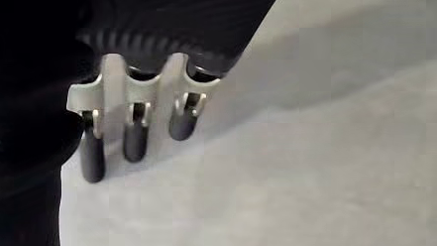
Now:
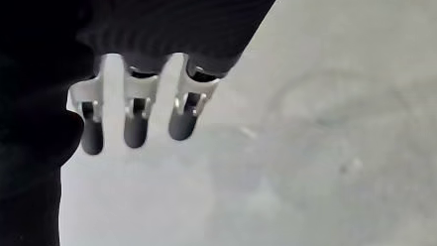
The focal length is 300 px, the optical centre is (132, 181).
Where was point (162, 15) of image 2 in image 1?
on the gripper
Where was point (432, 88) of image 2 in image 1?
out of view
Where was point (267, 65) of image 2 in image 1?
out of view
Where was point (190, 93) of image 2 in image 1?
on the gripper
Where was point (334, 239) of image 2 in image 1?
out of view
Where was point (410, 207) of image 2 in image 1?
out of view
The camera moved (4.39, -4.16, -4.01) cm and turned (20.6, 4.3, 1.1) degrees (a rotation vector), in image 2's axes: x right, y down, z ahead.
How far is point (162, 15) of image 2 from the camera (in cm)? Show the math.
Same point in image 1: it moves with the camera, so can't triangulate
Depth ≈ 7.4 cm
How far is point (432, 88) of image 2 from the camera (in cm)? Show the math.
Same point in image 1: out of view, so can't triangulate
Depth ≈ 38.1 cm
